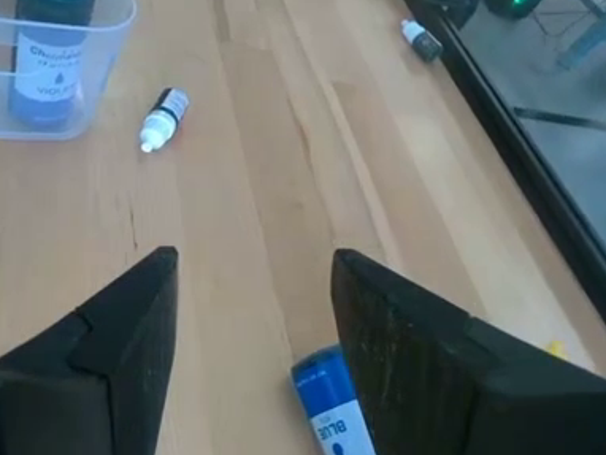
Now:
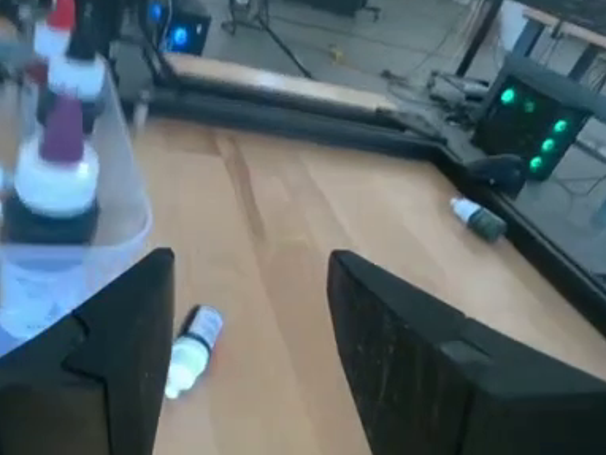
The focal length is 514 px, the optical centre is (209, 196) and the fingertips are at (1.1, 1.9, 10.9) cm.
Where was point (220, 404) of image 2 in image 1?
[183, 162]
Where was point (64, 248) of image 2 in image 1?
[66, 26]
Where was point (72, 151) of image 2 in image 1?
out of view
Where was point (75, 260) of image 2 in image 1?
[75, 37]
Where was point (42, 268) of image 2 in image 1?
[49, 42]
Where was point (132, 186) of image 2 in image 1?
out of view
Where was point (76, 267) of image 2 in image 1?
[77, 43]
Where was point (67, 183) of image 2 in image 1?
out of view
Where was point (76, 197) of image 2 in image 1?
out of view
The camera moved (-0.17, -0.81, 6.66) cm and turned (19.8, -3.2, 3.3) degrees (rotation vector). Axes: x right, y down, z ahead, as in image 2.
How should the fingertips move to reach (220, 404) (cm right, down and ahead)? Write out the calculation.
Match in image 1: (183, 162)
Lens distortion: small
Corrected for the turn = (183, 162) rotated by (-19.8, 3.2, -3.3) degrees = (215, 344)
Shift in y = 344 − 404 = -60 px
Pixels from centre = 344 − 196 = 148 px
Depth = (focal length × move down − pixels from centre × move ahead) ÷ shift = (514 × (-0.81) − 148 × 6.66) ÷ (-60) = (-416.34 − 985.68) ÷ (-60) = -1402.02 ÷ (-60) = 23.4 cm
Right of the camera = (x − centre x) × depth ÷ focal length = (220 − 209) × 23.4 ÷ 514 = 0.5 cm
Down from the camera = (y − centre y) × depth ÷ focal length = (404 − 196) × 23.4 ÷ 514 = 9.5 cm
Offset = (right, down, depth) − fingertips = (0.5, 9.5, 23.4) − (1.1, 1.9, 10.9) = (-0.6, 7.6, 12.5) cm
Would the fingertips close on that exact spot? no
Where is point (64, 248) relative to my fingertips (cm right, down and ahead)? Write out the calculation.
Match in image 1: (66, 26)
Lens distortion: small
Corrected for the turn = (66, 26) rotated by (-19.8, 3.2, -3.3) degrees = (99, 217)
Shift in x = 99 − 64 = 35 px
Pixels from centre = 99 − 209 = -110 px
Depth = (focal length × move right − pixels from centre × move ahead) ÷ shift = (514 × (-0.17) − (-110) × 6.66) ÷ 35 = (-87.38 − (-732.6)) ÷ 35 = 645.22 ÷ 35 = 18.4 cm
Right of the camera = (x − centre x) × depth ÷ focal length = (64 − 209) × 18.4 ÷ 514 = -5.2 cm
Down from the camera = (y − centre y) × depth ÷ focal length = (248 − 196) × 18.4 ÷ 514 = 1.9 cm
Offset = (right, down, depth) − fingertips = (-5.2, 1.9, 18.4) − (1.1, 1.9, 10.9) = (-6.3, 0.0, 7.5) cm
Would the fingertips close on that exact spot? no
